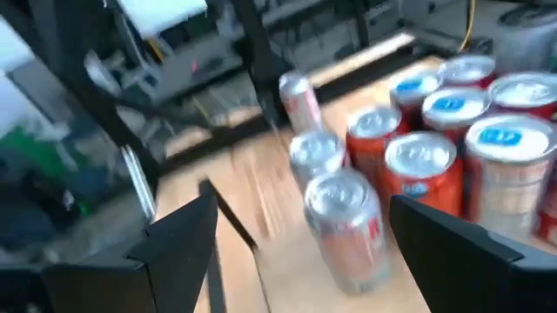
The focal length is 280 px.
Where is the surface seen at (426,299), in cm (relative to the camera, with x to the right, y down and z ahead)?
(4.3, 4.3, 8.5)

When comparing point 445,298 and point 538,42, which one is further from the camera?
point 538,42

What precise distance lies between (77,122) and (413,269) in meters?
3.29

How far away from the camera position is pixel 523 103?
23.9 cm

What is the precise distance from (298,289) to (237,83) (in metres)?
0.87

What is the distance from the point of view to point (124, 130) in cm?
60.2

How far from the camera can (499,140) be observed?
0.20 metres

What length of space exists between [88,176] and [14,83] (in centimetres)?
164.4

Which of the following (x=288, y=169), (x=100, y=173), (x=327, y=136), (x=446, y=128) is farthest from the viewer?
(x=100, y=173)

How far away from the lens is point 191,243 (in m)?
0.08

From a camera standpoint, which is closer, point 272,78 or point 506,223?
point 506,223

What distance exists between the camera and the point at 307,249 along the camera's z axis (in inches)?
13.68

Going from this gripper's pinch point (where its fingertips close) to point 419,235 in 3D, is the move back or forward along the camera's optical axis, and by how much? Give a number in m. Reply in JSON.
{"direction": "back", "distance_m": 0.023}

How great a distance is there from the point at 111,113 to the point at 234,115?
0.32m

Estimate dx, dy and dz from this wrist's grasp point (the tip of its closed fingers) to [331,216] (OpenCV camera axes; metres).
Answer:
(0.027, 0.030, 0.118)

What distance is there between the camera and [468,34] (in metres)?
2.29

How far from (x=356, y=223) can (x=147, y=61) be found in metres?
3.09

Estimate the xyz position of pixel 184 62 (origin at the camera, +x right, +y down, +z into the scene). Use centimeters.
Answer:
(-44.3, -42.0, 124.5)

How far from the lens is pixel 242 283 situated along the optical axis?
15.48 inches

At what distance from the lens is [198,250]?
0.280 feet

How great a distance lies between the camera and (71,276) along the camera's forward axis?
0.130ft

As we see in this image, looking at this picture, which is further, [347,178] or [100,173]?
[100,173]

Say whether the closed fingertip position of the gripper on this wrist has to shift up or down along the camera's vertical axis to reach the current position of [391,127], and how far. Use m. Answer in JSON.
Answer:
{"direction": "up", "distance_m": 0.047}

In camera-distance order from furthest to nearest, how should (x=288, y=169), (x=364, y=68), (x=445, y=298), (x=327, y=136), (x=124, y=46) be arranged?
(x=124, y=46) → (x=364, y=68) → (x=288, y=169) → (x=327, y=136) → (x=445, y=298)

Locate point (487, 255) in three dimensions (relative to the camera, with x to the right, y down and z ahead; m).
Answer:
(0.046, 0.022, 0.063)

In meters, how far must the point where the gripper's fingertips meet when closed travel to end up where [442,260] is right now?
0.05

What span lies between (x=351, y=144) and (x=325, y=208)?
0.304ft
